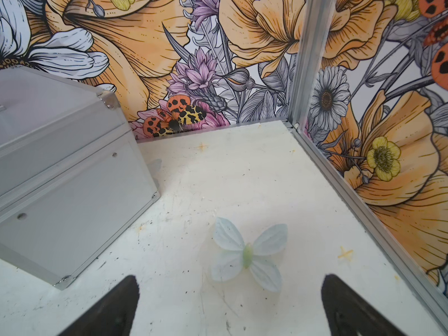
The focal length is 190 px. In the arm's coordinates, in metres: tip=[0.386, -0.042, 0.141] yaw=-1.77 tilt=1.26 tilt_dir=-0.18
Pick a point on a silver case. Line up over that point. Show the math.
Silver case: pixel (48, 180)
Going straight down, the gripper lands at: (235, 335)
Error right in the picture ≈ -0.168 m
Error up in the picture ≈ 0.095 m
Picture right, in the arm's axes = (cos(yaw), sin(yaw)) = (cos(-1.77), sin(-1.77)) = (-0.198, -0.980)
Picture up, in the arm's axes = (-sin(yaw), cos(yaw)) = (0.980, -0.198)
Move = error right · picture right + error up · picture up = -0.168 · (-0.198, -0.980) + 0.095 · (0.980, -0.198) = (0.126, 0.146) m
New position = tip + move = (0.386, -0.042) + (0.126, 0.146) = (0.512, 0.104) m
Distance to move = √(0.126² + 0.146²) = 0.193 m
Lined up before moving (within 0.02 m)? 0.193 ≥ 0.02, so no
